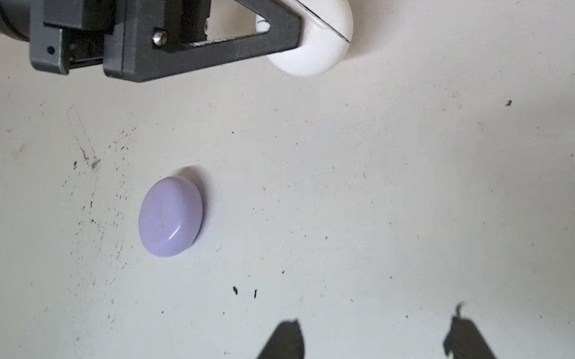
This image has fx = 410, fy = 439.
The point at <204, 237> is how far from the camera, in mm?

302mm

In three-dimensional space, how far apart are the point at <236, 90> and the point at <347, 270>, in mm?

146mm

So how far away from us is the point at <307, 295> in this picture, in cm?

24.4cm

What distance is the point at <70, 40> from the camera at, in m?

0.188m

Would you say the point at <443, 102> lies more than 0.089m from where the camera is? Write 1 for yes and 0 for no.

1

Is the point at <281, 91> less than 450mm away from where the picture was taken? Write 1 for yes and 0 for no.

1

